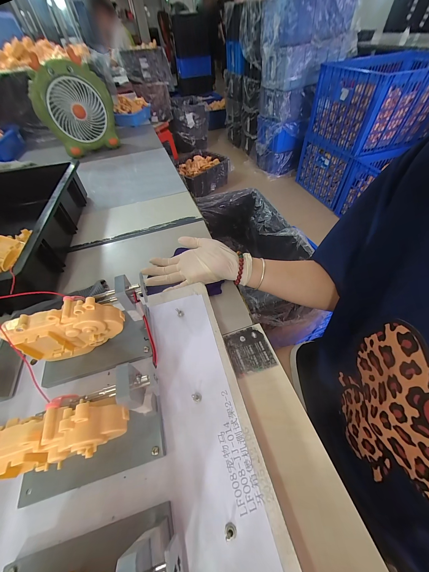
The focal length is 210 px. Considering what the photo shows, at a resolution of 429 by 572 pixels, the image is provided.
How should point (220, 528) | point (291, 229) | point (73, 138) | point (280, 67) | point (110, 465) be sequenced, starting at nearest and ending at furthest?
point (220, 528), point (110, 465), point (291, 229), point (73, 138), point (280, 67)

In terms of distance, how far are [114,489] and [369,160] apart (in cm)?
211.5

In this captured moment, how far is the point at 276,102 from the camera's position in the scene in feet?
5.924

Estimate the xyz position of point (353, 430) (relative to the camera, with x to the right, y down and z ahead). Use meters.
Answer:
(0.177, 0.183, 0.270)

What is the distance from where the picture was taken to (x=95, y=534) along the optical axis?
0.164 metres

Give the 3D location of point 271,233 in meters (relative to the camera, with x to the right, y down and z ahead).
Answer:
(0.191, -0.176, 0.713)

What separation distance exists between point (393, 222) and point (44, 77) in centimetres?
104.4

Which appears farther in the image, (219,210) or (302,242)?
(219,210)

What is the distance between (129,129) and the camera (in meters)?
1.047

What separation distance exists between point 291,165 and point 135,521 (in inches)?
100.27

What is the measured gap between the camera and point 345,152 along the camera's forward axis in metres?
1.548

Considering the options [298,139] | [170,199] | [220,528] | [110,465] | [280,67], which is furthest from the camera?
[298,139]

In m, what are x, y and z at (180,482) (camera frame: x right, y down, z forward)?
(-0.029, 0.170, 0.184)

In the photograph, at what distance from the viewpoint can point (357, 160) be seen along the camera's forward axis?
1.484 m

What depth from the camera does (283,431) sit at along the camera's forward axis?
0.839 feet

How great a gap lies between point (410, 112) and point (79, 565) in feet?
7.409

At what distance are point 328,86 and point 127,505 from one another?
7.873 feet

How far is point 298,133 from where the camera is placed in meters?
1.956

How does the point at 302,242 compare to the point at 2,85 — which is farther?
the point at 2,85

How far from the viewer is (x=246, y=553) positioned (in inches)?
6.18

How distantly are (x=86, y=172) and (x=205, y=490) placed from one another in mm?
915

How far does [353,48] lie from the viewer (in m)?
1.690
